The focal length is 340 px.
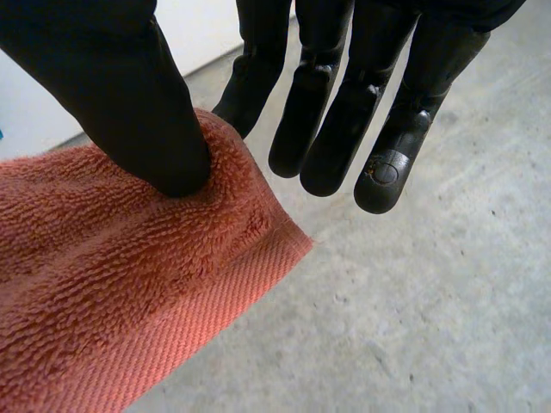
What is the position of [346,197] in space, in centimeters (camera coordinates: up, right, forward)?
(1.5, 17.2, 79.2)

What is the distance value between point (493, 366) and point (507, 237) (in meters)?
0.26

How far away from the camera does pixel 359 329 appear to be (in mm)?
677

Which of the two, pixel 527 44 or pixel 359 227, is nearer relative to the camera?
pixel 359 227

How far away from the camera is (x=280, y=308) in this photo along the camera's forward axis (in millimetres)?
711

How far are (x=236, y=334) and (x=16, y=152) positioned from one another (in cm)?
73.9

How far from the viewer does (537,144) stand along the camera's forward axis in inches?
31.05

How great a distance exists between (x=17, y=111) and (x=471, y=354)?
112.5cm

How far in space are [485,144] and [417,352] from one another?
1.673 ft

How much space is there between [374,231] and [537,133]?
469 millimetres

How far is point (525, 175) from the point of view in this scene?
2.500 feet

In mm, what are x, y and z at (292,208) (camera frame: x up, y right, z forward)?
(-12, 46, 794)

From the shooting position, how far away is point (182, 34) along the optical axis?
97.0 centimetres

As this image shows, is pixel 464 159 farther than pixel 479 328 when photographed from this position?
Yes

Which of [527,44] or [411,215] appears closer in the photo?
[411,215]

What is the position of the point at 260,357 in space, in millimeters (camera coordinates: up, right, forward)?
(-309, -24, 679)

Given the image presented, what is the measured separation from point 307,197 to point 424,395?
45.7 cm

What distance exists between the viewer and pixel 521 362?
2.039ft

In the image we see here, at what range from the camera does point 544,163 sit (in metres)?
0.77

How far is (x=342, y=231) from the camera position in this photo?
29.91 inches

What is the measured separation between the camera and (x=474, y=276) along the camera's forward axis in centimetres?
69.0
